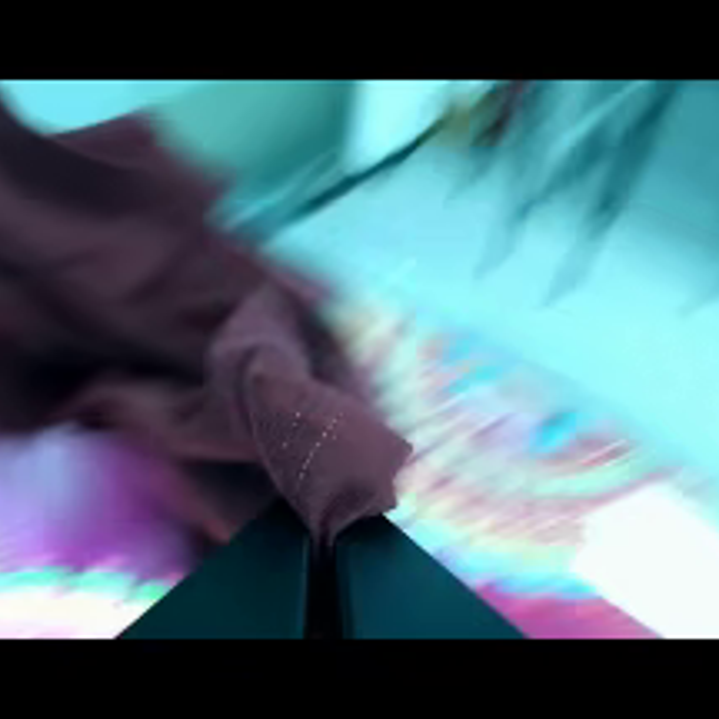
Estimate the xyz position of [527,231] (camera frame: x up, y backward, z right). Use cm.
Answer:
(39.2, -240.6, 51.4)

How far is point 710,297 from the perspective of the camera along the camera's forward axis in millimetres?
2213

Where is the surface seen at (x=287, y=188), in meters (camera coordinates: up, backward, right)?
(0.562, -2.527, -0.236)

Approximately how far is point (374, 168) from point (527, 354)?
0.989 m

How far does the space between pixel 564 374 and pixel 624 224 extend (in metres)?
0.747

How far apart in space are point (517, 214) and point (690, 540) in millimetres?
1723

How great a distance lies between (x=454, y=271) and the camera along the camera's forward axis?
2260 mm

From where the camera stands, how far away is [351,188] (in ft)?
8.529

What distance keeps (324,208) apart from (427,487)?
5.742ft

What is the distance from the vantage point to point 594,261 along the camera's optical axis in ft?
7.564

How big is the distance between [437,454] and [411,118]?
1932mm

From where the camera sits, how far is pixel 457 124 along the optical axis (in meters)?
2.689

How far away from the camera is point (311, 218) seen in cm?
244.3

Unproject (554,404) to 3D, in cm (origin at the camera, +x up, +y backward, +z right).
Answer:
(-6.0, -101.7, 25.5)

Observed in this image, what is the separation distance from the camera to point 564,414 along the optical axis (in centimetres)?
100.6

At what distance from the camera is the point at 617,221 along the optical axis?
8.080 ft

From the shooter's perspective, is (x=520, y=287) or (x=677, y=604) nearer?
(x=677, y=604)

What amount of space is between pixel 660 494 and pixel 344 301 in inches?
19.45

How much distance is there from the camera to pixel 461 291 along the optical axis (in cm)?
219.1

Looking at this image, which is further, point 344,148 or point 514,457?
point 344,148

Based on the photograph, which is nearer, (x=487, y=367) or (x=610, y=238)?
(x=487, y=367)
